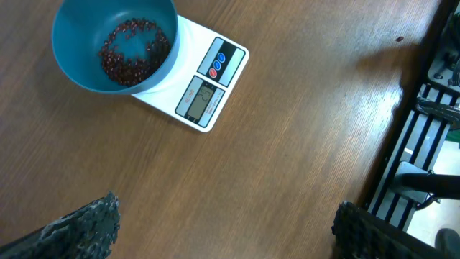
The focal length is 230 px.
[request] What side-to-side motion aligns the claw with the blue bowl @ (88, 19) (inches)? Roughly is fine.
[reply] 8 inches left, more or less.
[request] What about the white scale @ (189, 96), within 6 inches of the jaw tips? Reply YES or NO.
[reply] NO
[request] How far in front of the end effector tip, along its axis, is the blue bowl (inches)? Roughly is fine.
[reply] 12 inches from the fingertips.
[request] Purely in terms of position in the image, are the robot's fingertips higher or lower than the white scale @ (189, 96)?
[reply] In the image, the robot's fingertips appear lower than the white scale @ (189, 96).
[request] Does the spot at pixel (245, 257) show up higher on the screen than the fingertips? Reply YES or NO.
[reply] NO.
